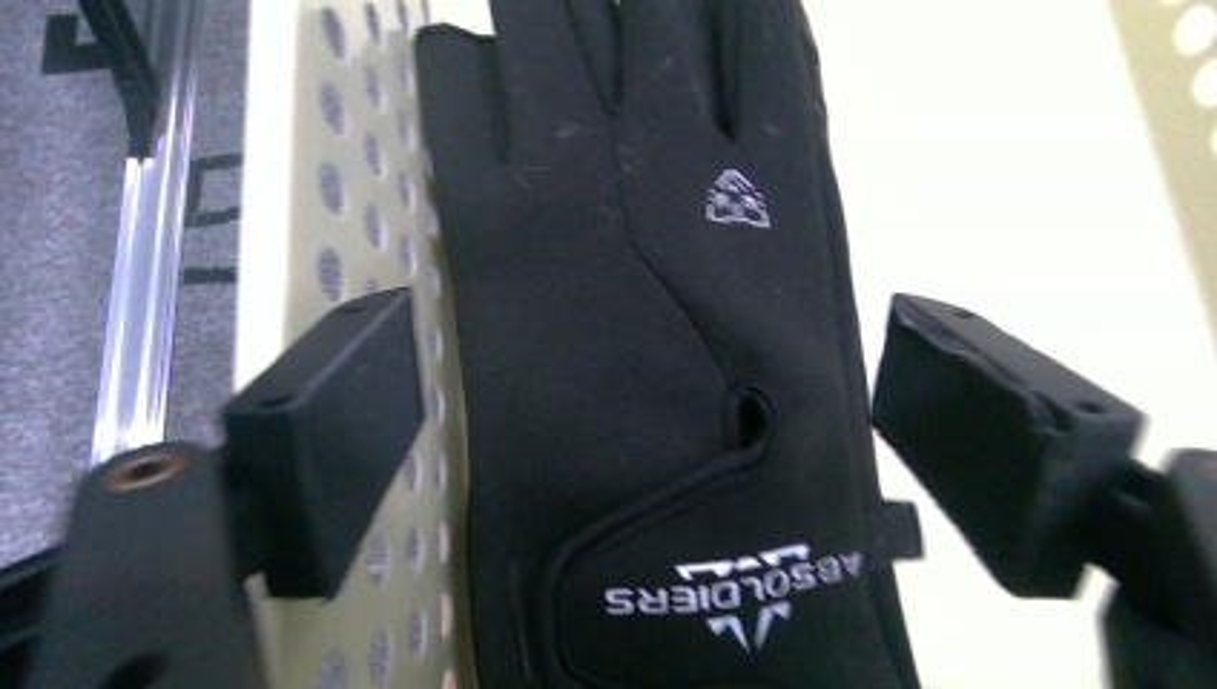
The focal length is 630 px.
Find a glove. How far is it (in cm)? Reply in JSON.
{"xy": [690, 538], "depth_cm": 11.6}
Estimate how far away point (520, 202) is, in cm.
13.6
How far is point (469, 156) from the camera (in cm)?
14.2
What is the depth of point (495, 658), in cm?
11.4
